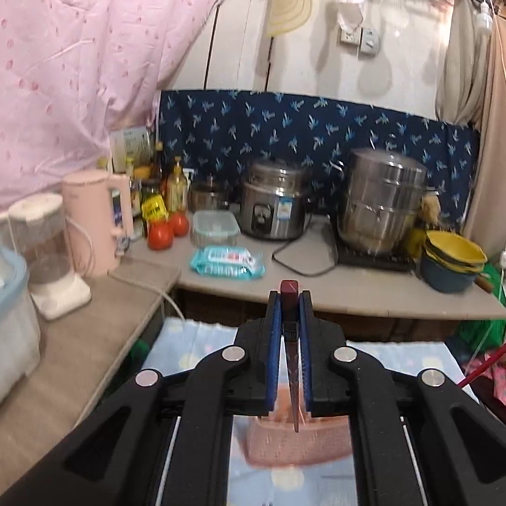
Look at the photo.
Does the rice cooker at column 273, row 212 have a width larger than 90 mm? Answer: Yes
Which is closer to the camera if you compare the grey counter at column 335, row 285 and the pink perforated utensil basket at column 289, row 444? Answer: The closer one is the pink perforated utensil basket.
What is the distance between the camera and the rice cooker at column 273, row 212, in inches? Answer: I'd say 37.1 in.
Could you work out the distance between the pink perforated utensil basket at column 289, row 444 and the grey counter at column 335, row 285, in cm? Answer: My estimate is 54.2 cm.
